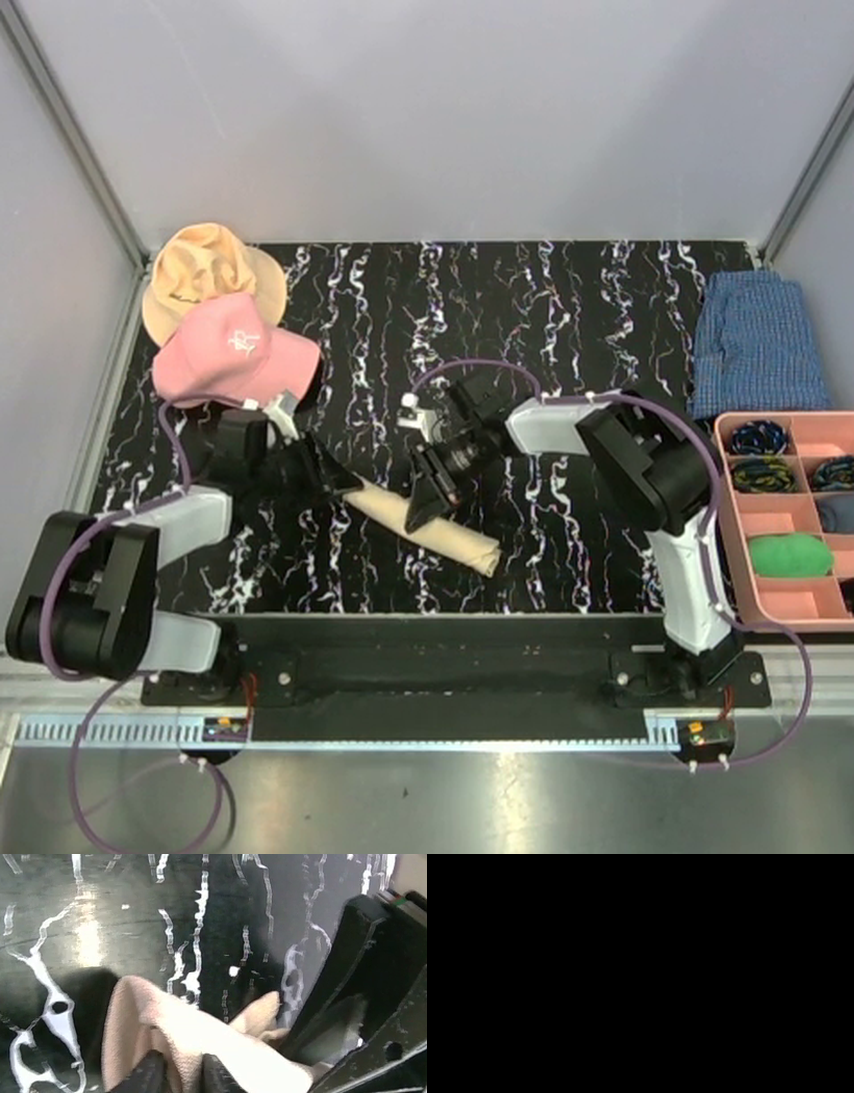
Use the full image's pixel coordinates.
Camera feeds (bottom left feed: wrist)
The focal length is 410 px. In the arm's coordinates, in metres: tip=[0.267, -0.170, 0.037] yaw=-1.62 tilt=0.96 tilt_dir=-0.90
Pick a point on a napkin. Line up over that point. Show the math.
Napkin: pixel (158, 1017)
Spot straight below the gripper: (133, 1041)
Gap right in the image ≈ -0.009 m, ignoring height (the point only appears right of the landing spot because of the viewpoint)
Gap up in the image ≈ 0.019 m
Image right, in the arm's axes = (cos(yaw), sin(yaw)) = (cos(-1.62), sin(-1.62)) = (-0.049, -0.999)
Image up, in the arm's axes = (-sin(yaw), cos(yaw)) = (0.999, -0.049)
Move = gap right × image right + gap up × image up = -0.009 × (-0.049, -0.999) + 0.019 × (0.999, -0.049) = (0.019, 0.008) m
Goal = tip + move = (0.267, -0.170) + (0.019, 0.008) = (0.286, -0.162) m
Length of the move = √(0.019² + 0.008²) = 0.021 m
Already lined up (within 0.02 m)? 0.021 ≥ 0.02, so no
